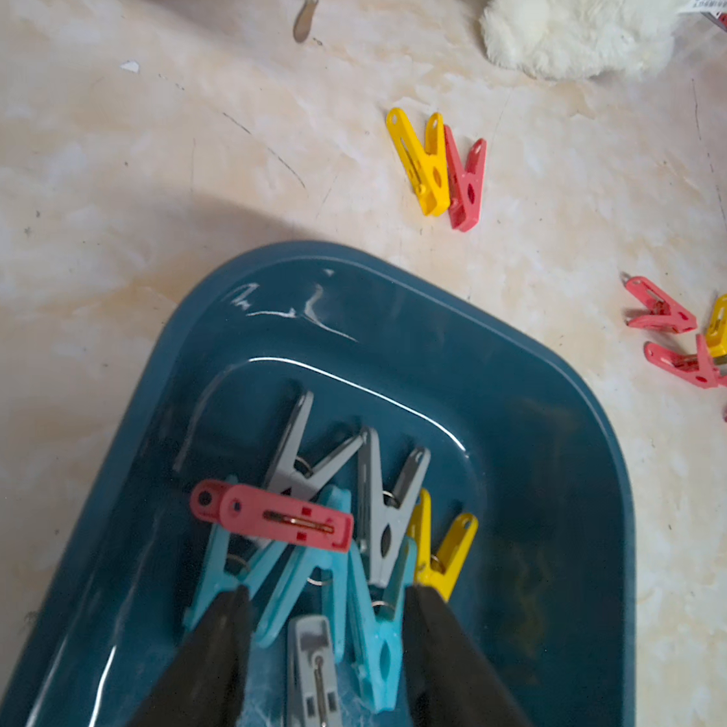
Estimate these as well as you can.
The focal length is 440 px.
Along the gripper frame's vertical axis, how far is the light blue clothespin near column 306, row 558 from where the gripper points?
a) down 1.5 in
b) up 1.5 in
a) down 1.5 in
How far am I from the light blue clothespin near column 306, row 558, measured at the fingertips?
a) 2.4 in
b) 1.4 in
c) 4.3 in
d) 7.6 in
a) 2.4 in
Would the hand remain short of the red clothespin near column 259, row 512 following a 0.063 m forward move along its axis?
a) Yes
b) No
b) No
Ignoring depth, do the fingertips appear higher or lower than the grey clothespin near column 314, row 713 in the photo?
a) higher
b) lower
a) higher
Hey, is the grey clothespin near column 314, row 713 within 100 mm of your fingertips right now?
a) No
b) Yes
b) Yes
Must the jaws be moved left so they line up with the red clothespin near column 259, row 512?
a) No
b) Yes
b) Yes
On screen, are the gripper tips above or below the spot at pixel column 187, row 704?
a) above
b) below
a) above
